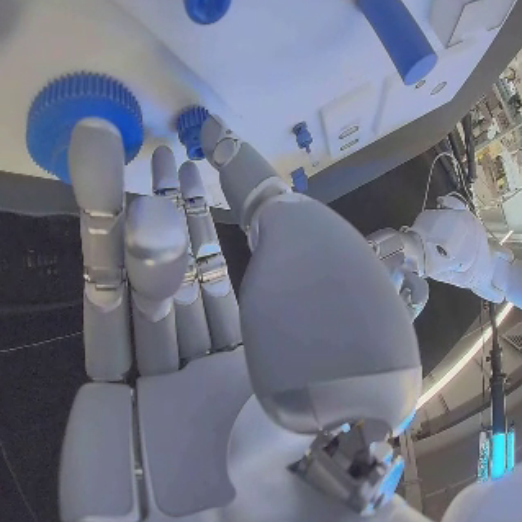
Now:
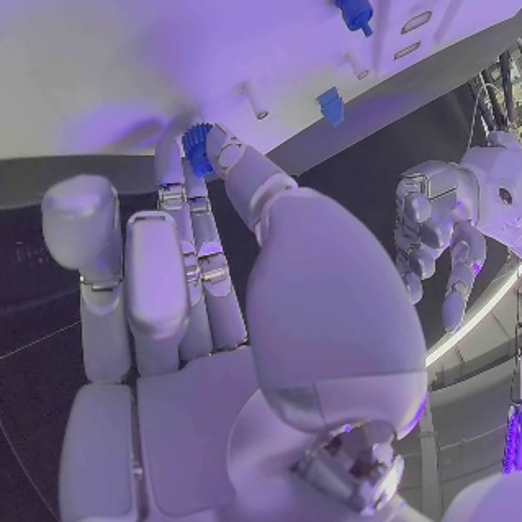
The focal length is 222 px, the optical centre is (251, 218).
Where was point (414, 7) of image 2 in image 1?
[345, 126]
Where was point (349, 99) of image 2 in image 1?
[311, 174]
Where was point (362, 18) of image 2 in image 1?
[306, 143]
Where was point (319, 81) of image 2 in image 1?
[290, 163]
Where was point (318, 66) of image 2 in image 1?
[286, 159]
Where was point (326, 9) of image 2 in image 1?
[288, 135]
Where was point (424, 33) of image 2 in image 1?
[359, 134]
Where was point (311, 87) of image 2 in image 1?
[283, 169]
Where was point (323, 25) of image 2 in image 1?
[286, 141]
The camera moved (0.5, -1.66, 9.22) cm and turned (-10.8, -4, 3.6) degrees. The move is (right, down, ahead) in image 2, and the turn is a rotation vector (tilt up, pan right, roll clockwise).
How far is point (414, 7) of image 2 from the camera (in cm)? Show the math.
Same point in image 1: (345, 126)
Lens distortion: too large to triangulate
Depth: about 8.6 cm
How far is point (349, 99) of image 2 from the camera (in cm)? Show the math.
Same point in image 1: (311, 174)
Lens distortion: too large to triangulate
Depth: about 21.8 cm
